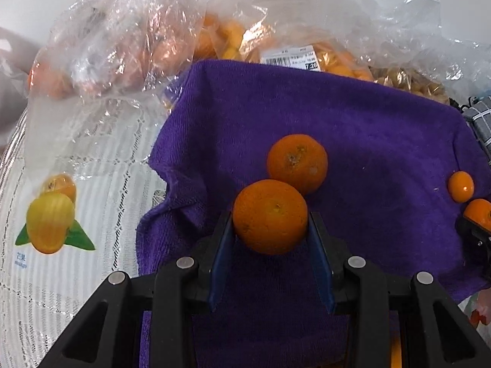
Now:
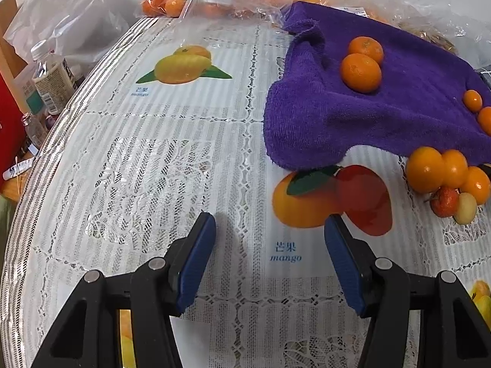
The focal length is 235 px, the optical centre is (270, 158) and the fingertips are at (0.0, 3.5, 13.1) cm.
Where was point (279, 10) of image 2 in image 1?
[174, 78]
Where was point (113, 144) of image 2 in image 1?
[20, 328]
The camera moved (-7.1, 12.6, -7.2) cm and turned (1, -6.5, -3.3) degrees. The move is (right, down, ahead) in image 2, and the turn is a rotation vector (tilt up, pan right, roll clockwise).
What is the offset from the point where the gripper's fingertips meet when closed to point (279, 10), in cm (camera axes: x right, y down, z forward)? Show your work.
In image 1: (174, 78)
Lens distortion: too large to triangulate
Depth by eye ≈ 25.6 cm
Right of the camera ≈ 1.2 cm
Down from the camera ≈ -18.9 cm
From the fingertips = (right, down, depth) - fingertips = (1.2, -18.9, 25.6) - (0.0, 3.5, 13.1) = (1.2, -22.4, 12.5) cm
If I closed now, would that point be between the fingertips? no
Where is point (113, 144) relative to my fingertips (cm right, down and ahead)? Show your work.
In image 1: (20, 328)
Lens distortion: too large to triangulate
Depth by eye ≈ 14.2 cm
Right of the camera ≈ -11.4 cm
Down from the camera ≈ -1.1 cm
From the fingertips = (right, down, depth) - fingertips = (-11.4, -1.1, 14.2) - (0.0, 3.5, 13.1) = (-11.4, -4.6, 1.1) cm
If I closed now, would that point be between the fingertips? no
